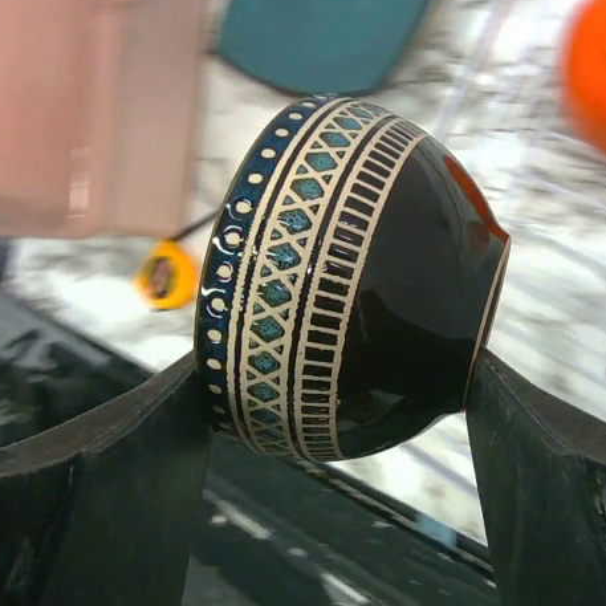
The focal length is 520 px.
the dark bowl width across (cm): 6.9
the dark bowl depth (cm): 11.0
